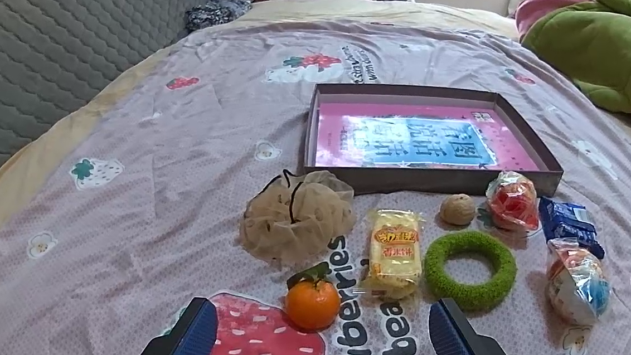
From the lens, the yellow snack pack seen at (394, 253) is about 257 mm away.
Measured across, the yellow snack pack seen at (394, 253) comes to 40 mm.
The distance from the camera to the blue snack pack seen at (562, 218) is 278 mm.
